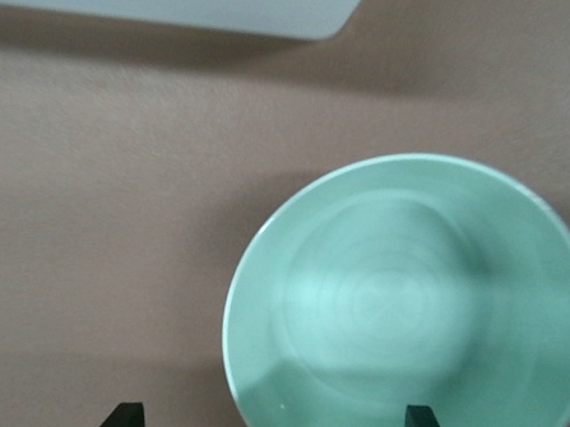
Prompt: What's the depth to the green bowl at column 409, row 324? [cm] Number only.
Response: 19.8

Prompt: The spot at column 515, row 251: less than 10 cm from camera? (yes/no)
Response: no

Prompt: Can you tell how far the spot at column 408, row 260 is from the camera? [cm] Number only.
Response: 19.5

